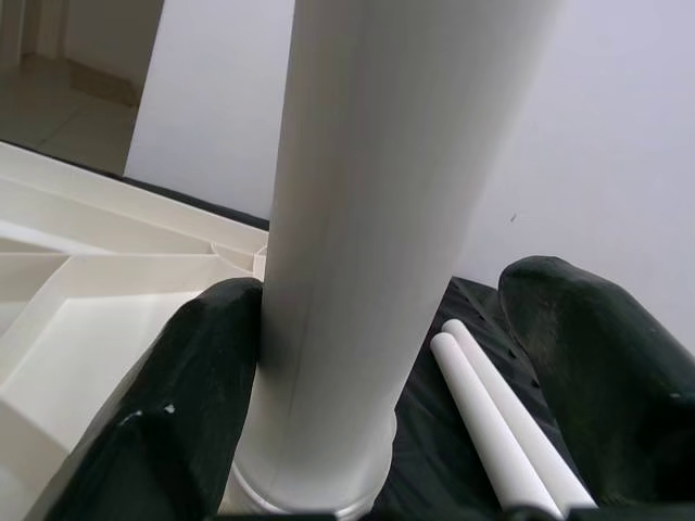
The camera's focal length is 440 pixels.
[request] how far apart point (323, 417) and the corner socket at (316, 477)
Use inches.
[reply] 0.8 inches
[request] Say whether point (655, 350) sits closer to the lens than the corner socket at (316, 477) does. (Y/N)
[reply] Y
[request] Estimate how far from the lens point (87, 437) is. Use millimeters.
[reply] 59 millimeters
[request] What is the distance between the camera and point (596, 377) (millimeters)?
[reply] 69 millimeters
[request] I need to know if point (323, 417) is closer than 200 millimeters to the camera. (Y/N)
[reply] Y
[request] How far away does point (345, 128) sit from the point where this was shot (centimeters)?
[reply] 6.3 centimeters
